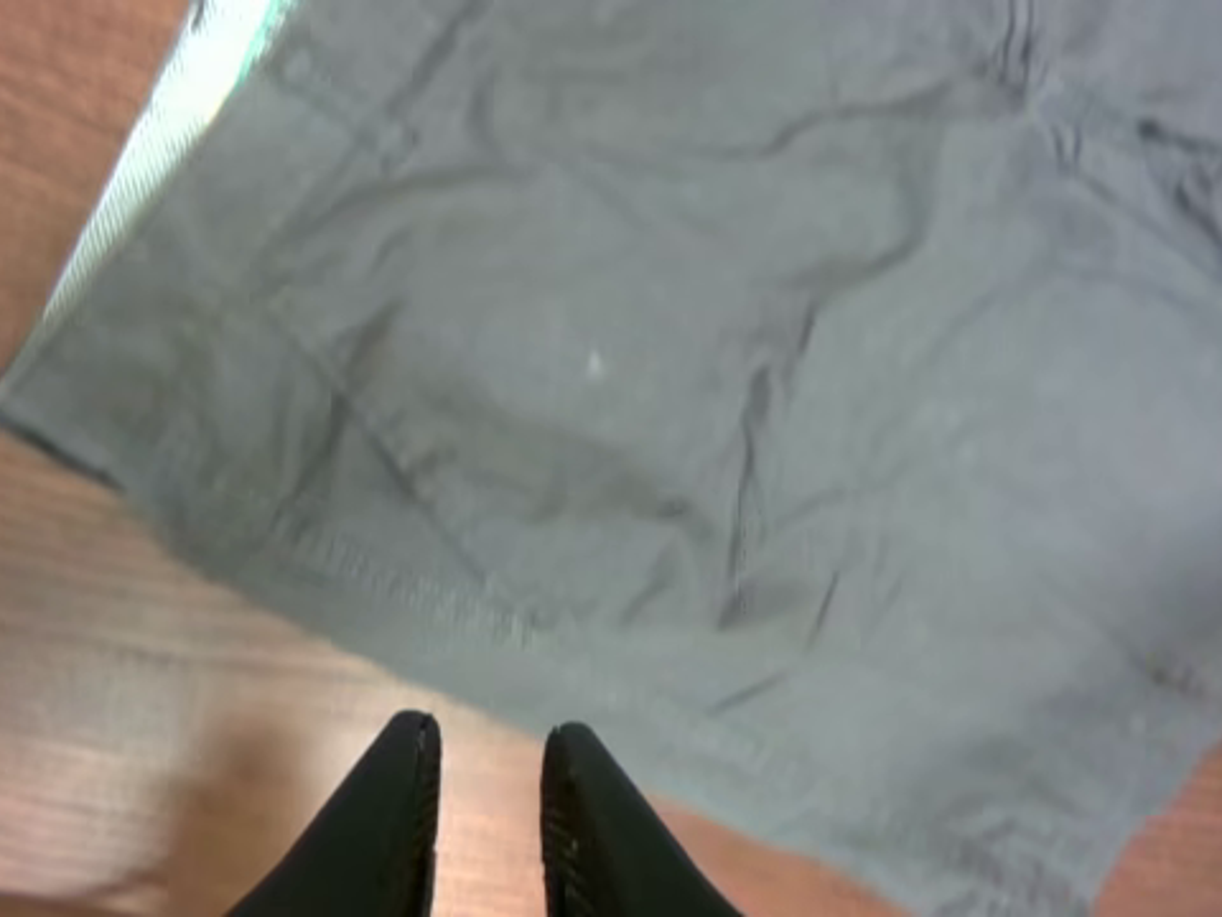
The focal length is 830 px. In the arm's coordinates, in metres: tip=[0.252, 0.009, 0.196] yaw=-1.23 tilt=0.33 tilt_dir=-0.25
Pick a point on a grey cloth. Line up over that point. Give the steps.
Grey cloth: pixel (683, 352)
Where the gripper would land: (389, 456)
Gap right in the picture ≈ 0.104 m
Gap up in the picture ≈ 0.034 m
Picture right, in the arm's axes = (cos(yaw), sin(yaw)) = (cos(-1.23), sin(-1.23)) = (0.334, -0.942)
Picture up, in the arm's axes = (-sin(yaw), cos(yaw)) = (0.942, 0.334)
Move = gap right · picture right + gap up · picture up = 0.104 · (0.334, -0.942) + 0.034 · (0.942, 0.334) = (0.067, -0.087) m
Target = tip + move = (0.252, 0.009) + (0.067, -0.087) = (0.319, -0.078) m
Length of the move = √(0.067² + (-0.087)²) = 0.110 m
Lined up already (within 0.02 m)? 0.110 ≥ 0.02, so no
